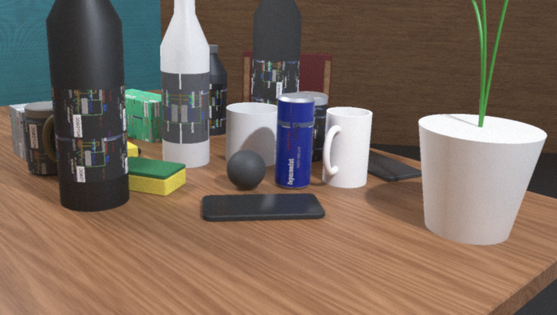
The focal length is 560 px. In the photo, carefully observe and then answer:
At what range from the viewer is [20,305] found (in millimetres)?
498

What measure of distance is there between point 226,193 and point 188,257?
0.20 meters

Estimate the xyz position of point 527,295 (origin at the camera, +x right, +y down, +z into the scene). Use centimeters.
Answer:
(26.0, 14.4, 58.3)

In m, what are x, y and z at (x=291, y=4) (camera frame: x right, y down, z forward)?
(0.023, -0.268, 0.982)

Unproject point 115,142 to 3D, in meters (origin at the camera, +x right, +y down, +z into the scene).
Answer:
(-0.204, -0.019, 0.699)

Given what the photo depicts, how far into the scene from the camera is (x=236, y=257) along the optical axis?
601mm

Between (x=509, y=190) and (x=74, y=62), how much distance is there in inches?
20.42

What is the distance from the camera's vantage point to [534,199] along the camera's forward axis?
0.81 meters

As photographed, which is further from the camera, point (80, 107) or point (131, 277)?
point (80, 107)

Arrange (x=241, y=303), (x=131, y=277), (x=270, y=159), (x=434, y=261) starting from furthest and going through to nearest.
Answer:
(x=270, y=159)
(x=434, y=261)
(x=131, y=277)
(x=241, y=303)

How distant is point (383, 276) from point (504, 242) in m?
0.19

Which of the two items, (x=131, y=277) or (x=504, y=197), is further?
(x=504, y=197)

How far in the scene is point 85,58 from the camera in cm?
65.1

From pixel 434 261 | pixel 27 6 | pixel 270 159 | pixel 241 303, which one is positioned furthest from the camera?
pixel 27 6

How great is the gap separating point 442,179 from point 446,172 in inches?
0.46

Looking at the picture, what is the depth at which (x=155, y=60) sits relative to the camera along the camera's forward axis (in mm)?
1517

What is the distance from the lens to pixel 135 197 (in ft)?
2.48

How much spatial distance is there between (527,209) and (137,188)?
541mm

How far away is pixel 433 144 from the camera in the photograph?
640 mm

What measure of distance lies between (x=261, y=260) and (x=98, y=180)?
24.4 centimetres

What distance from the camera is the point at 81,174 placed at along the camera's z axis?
69.0cm

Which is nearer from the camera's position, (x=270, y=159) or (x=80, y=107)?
(x=80, y=107)

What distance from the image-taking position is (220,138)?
3.505 feet
